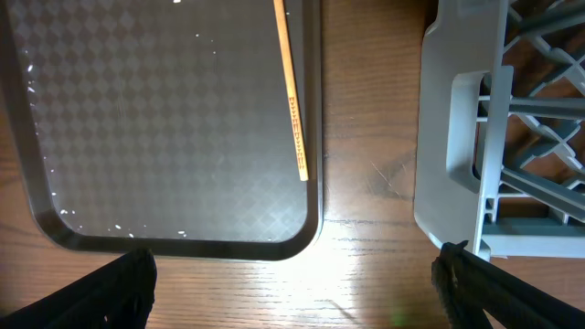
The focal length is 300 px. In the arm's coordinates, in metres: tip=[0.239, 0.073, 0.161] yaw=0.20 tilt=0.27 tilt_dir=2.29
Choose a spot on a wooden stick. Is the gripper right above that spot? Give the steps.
Wooden stick: at (297, 119)
Where the gripper would land: (316, 165)
Offset right in the image ≈ -0.016 m
Offset up in the image ≈ 0.040 m
Image right, in the arm's axes = (cos(yaw), sin(yaw)) = (cos(0.20), sin(0.20)) = (0.980, 0.199)
Image up, in the arm's axes = (-sin(yaw), cos(yaw)) = (-0.199, 0.980)
Move = offset right × image right + offset up × image up = -0.016 × (0.980, 0.199) + 0.040 × (-0.199, 0.980) = (-0.024, 0.036) m
Goal = tip + move = (0.239, 0.073) + (-0.024, 0.036) = (0.215, 0.109) m
Distance to move = √((-0.024)² + 0.036²) = 0.043 m
Lined up (within 0.02 m)? 0.043 ≥ 0.02, so no
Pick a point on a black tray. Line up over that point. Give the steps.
Black tray: at (143, 97)
Where the gripper would land: (316, 165)
Offset right in the image ≈ -0.159 m
Offset up in the image ≈ 0.059 m
Image right, in the arm's axes = (cos(yaw), sin(yaw)) = (cos(0.20), sin(0.20)) = (0.980, 0.199)
Image up, in the arm's axes = (-sin(yaw), cos(yaw)) = (-0.199, 0.980)
Move = offset right × image right + offset up × image up = -0.159 × (0.980, 0.199) + 0.059 × (-0.199, 0.980) = (-0.168, 0.026) m
Goal = tip + move = (0.239, 0.073) + (-0.168, 0.026) = (0.071, 0.099) m
Distance to move = √((-0.168)² + 0.026²) = 0.170 m
Lined up already (within 0.02 m)? 0.170 ≥ 0.02, so no
